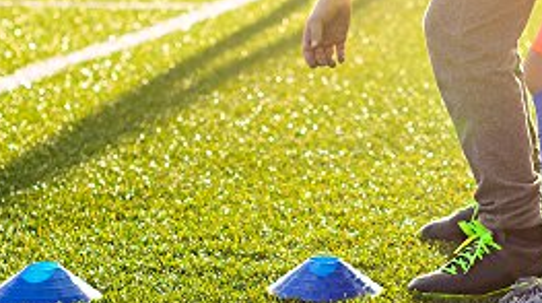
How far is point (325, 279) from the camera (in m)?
3.534
